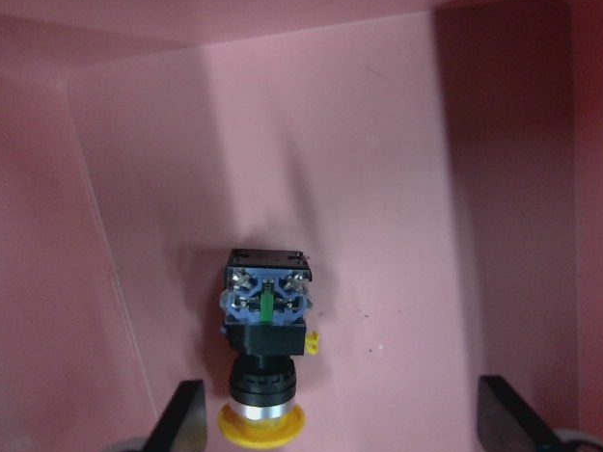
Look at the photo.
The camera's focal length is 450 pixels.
1. What distance separates the spot at (x=167, y=268) from the camera?
20.2 centimeters.
2. Let me know the depth of the spot at (x=541, y=426).
11.2 centimeters.
3. Estimate depth: the spot at (x=255, y=294).
18.2 centimeters.
4. Now find how far the spot at (x=360, y=173) is from the spot at (x=19, y=48).
13.4 centimeters.
5. Which is nearer in depth, the spot at (x=448, y=66) or the spot at (x=19, y=48)?
The spot at (x=19, y=48).
6. Need depth of the spot at (x=349, y=145) from the camera.
19.8 centimeters.
